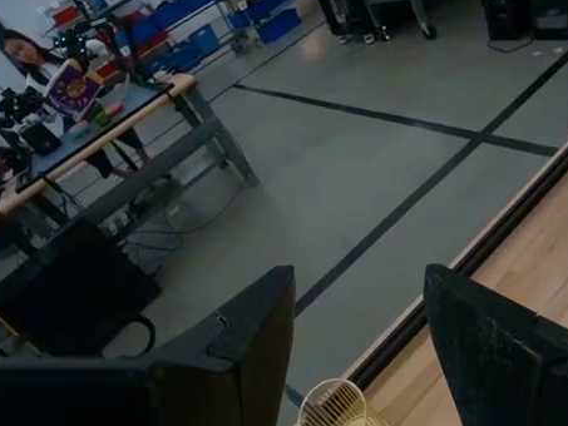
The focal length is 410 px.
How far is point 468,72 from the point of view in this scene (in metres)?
2.816

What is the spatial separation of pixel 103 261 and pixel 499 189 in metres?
2.021

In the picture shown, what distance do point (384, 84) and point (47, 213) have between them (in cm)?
261.9

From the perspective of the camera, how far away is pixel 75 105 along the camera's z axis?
2.616 meters

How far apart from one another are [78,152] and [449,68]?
2.586m

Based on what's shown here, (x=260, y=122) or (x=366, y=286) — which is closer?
(x=366, y=286)

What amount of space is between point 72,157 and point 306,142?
1.561 m

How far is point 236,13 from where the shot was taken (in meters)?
5.275

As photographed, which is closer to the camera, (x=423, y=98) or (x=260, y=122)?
(x=423, y=98)

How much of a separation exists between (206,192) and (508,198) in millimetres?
2208

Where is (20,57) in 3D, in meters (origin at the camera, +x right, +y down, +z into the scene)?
(-1.999, -1.195, 3.329)

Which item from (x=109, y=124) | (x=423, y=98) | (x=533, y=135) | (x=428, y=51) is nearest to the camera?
(x=533, y=135)

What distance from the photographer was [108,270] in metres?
2.223

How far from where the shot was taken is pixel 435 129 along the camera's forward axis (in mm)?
2468

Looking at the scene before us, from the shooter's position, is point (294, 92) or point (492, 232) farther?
point (294, 92)

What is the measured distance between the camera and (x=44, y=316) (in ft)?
6.659

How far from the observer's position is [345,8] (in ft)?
13.828

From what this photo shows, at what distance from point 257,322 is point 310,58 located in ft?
15.896

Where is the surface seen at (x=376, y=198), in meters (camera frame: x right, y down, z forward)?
(0.522, -0.081, 2.234)

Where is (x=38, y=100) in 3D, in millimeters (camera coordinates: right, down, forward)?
(-1528, -704, 2714)

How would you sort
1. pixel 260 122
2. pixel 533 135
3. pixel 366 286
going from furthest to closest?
pixel 260 122 → pixel 533 135 → pixel 366 286

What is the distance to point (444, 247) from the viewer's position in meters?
1.750

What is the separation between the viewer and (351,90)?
3.466m
